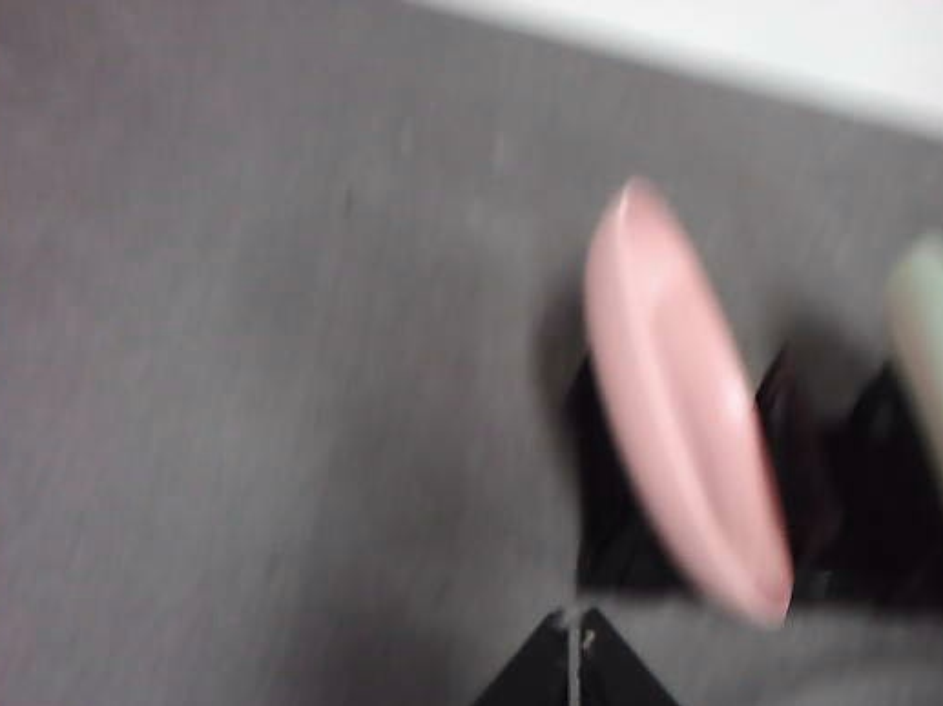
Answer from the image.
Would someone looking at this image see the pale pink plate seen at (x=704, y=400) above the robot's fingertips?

Yes.

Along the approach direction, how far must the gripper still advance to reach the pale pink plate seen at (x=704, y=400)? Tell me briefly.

9.0 inches more.

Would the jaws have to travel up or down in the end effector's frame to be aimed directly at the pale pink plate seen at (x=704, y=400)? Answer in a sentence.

You'd move down.

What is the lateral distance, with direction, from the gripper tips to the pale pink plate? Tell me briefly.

Probably 2.1 inches to the right.

